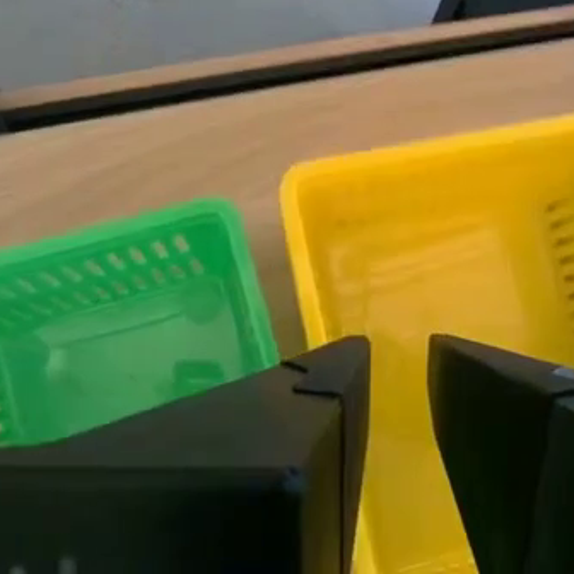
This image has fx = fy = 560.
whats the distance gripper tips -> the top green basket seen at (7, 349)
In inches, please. Roughly 7.2 in.
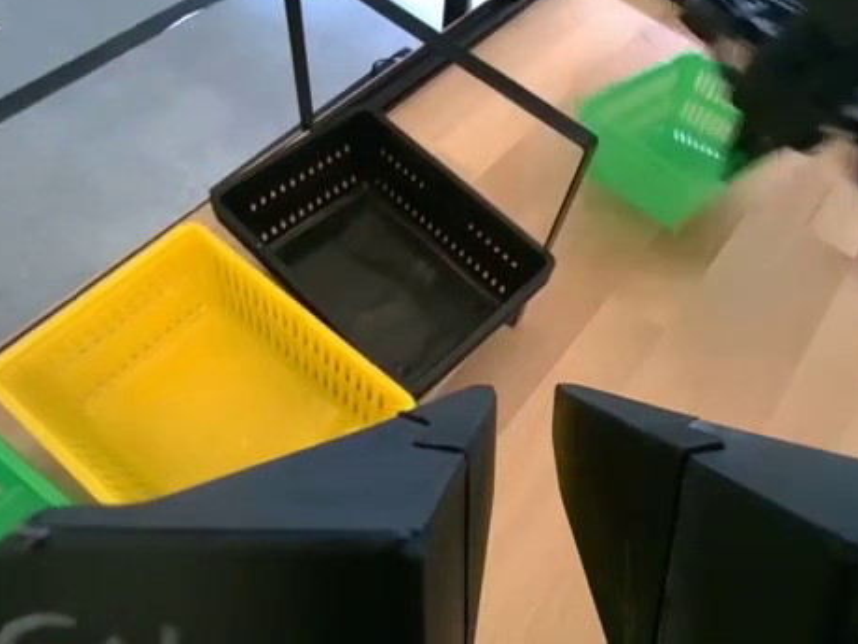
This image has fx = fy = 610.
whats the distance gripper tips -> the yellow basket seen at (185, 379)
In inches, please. Roughly 10.8 in.
